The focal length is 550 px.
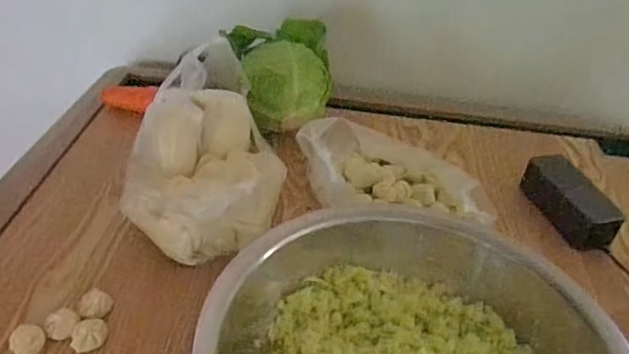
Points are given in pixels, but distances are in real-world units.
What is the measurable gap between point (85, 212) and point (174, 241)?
150 millimetres

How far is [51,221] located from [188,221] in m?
0.184

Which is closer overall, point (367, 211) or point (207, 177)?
point (367, 211)

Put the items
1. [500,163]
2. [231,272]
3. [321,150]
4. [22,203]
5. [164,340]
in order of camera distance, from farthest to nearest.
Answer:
[500,163], [22,203], [321,150], [164,340], [231,272]

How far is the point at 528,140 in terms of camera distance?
0.842m

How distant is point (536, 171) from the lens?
0.727m

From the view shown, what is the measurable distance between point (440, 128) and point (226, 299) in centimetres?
52.7

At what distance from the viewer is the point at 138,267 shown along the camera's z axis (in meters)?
0.587

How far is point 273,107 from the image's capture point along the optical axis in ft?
2.474

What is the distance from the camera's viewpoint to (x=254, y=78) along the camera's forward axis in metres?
0.764

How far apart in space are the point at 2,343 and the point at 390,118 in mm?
607

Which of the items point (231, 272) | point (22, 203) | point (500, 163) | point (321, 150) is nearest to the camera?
point (231, 272)

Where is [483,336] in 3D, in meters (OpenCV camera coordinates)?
(0.157, 0.148, 0.512)

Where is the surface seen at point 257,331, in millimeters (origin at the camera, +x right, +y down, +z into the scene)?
(-51, 139, 498)

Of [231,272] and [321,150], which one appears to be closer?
[231,272]

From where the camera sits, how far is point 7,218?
2.079 ft

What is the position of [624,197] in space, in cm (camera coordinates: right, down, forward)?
(42.9, 2.8, 76.3)

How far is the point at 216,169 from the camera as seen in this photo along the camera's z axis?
630 millimetres

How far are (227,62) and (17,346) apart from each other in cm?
37.6

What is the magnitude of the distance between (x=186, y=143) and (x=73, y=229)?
159 mm

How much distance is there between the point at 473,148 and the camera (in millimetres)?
831

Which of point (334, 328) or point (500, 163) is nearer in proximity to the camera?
point (334, 328)

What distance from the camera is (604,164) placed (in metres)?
0.819
